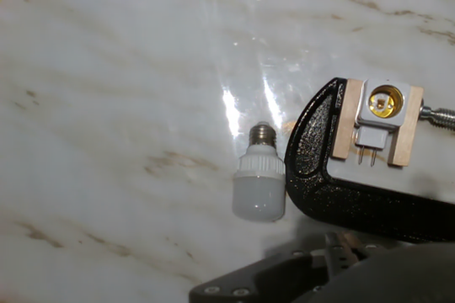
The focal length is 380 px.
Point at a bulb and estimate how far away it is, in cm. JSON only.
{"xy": [259, 176], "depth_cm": 33.8}
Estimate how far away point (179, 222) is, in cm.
38.5
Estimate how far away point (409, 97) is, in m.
0.353
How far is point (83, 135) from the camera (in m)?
0.389
